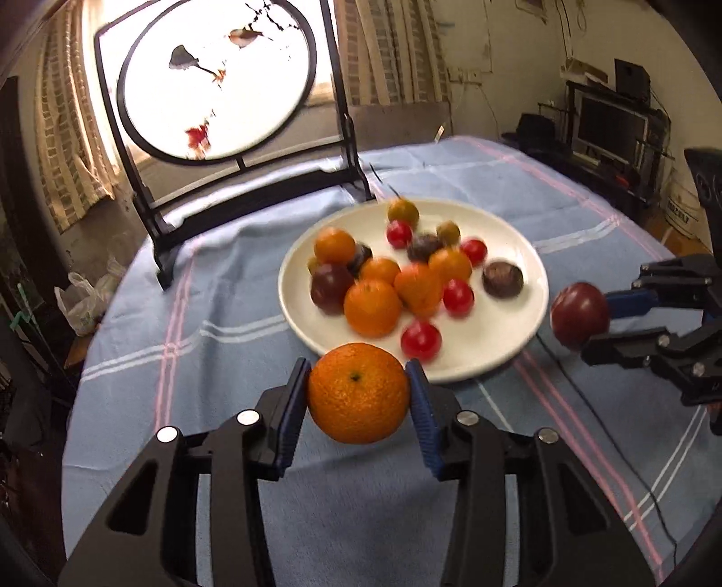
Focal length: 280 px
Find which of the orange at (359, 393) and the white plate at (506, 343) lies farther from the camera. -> white plate
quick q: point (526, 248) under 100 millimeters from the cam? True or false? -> False.
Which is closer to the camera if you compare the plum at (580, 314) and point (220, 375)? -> plum at (580, 314)
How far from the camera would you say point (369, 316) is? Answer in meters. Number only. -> 0.209
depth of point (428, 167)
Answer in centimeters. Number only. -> 52.4
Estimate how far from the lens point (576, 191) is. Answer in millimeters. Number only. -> 377
